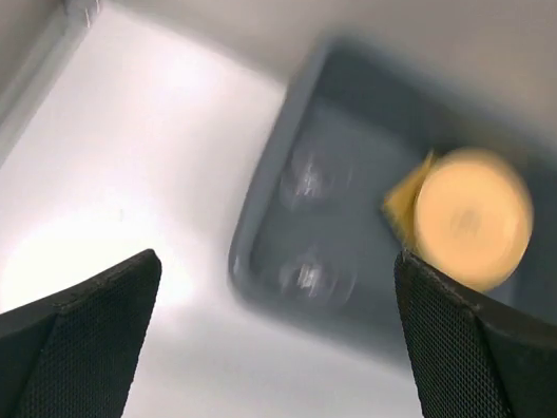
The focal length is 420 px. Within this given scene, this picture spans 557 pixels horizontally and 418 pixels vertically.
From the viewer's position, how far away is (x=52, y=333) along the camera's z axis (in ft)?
0.275

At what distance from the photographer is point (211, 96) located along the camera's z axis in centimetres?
61.6

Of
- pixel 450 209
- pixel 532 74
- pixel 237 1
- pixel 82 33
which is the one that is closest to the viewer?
pixel 532 74

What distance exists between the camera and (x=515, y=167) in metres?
0.609

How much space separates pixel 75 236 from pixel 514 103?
58.3cm

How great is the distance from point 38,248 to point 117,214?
3.82 inches

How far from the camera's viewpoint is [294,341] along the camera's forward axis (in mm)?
565

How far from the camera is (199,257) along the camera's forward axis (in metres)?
0.555

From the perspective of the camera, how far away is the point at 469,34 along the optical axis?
45.4 centimetres

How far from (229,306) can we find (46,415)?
0.477 meters

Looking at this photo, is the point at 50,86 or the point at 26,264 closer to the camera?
the point at 26,264

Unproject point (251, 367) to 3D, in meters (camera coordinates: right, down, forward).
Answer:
(-0.035, 0.207, 0.541)

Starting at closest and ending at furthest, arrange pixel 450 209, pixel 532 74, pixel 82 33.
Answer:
pixel 532 74, pixel 82 33, pixel 450 209

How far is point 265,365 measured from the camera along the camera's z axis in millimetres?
546

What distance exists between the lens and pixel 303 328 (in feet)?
1.879

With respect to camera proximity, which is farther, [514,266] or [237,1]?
[514,266]

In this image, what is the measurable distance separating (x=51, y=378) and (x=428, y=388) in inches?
3.58

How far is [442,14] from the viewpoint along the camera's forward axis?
44.4cm

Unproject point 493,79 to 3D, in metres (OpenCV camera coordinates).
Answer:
(0.266, -0.160, 0.502)

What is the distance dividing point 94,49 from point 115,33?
40 mm

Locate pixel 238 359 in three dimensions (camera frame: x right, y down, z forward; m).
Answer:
(-0.051, 0.195, 0.538)

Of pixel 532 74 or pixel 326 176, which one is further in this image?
pixel 326 176

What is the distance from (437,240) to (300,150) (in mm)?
253
